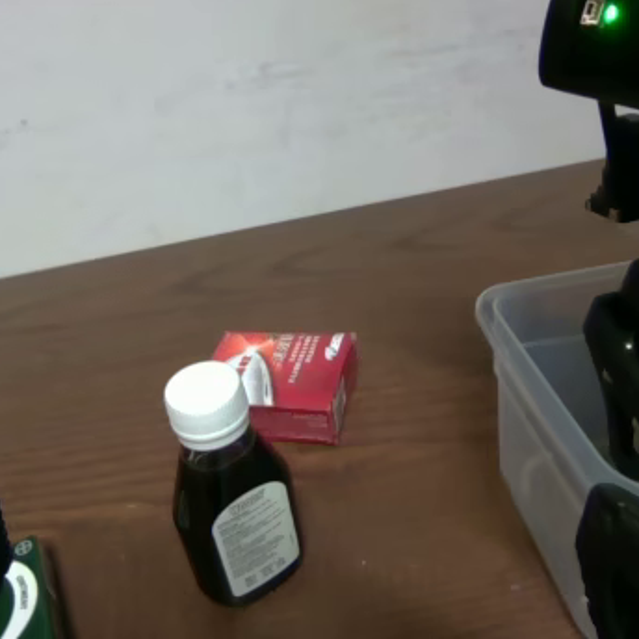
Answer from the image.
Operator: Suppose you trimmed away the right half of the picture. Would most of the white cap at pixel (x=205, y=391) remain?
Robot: yes
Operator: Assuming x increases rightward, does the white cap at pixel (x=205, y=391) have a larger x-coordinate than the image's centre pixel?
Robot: no
